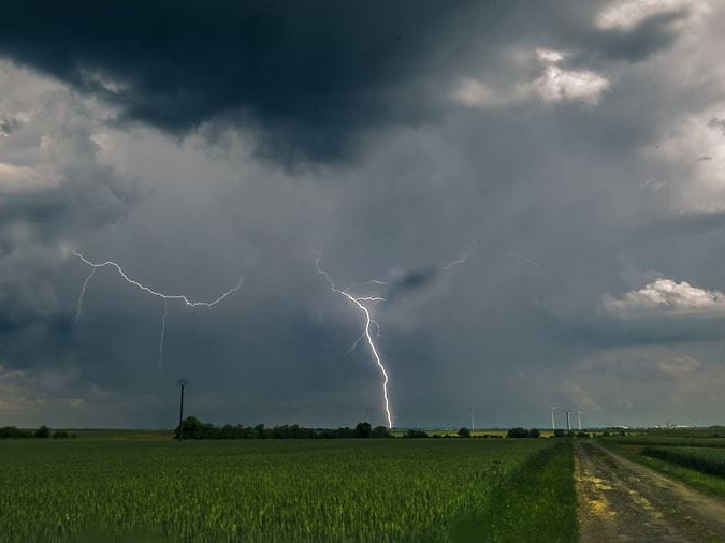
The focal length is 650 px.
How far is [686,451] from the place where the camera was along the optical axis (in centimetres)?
7212

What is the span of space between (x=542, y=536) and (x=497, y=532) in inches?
50.4

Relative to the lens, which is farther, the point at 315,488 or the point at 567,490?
the point at 567,490

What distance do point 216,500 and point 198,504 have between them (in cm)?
146

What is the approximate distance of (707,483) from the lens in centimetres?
4070

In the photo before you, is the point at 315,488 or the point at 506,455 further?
the point at 506,455

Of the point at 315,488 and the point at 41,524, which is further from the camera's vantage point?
the point at 315,488

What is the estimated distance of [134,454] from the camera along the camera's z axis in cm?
6715

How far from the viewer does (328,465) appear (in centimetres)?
4201

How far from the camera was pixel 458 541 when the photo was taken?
15.2m

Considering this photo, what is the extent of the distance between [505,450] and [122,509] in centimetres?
6020

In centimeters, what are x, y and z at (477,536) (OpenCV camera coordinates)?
(295, 683, 1659)

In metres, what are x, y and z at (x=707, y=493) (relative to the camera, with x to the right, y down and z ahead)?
(18.33, 11.86, 34.31)

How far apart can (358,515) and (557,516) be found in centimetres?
918

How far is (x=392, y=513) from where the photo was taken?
16.6 meters

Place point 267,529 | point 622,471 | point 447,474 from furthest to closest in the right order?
point 622,471 → point 447,474 → point 267,529

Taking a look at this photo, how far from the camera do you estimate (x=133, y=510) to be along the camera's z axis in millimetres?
18034

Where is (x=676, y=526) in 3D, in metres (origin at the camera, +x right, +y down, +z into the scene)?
(10.35, 8.46, 21.30)

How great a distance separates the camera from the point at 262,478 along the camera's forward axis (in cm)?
3057

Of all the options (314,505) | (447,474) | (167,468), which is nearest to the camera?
(314,505)

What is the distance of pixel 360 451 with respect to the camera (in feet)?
241

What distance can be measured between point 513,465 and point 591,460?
3036cm

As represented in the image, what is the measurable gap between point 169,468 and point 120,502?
70.8 feet
